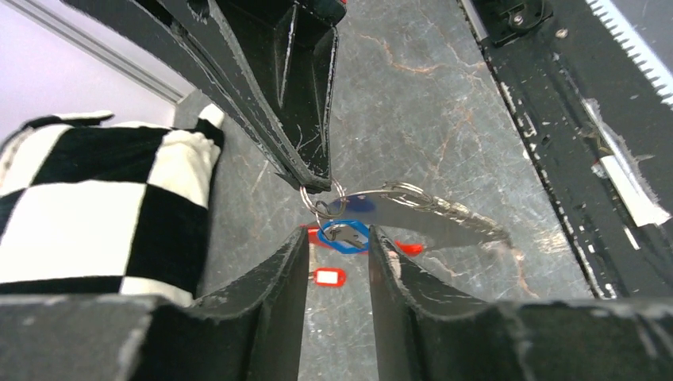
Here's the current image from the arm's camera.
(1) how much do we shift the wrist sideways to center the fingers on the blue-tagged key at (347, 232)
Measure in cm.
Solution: right 0.4
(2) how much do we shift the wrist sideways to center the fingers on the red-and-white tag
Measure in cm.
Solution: left 1.5
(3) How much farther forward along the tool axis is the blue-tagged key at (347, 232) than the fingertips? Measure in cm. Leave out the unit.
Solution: 0.5
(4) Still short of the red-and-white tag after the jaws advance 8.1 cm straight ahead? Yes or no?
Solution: yes
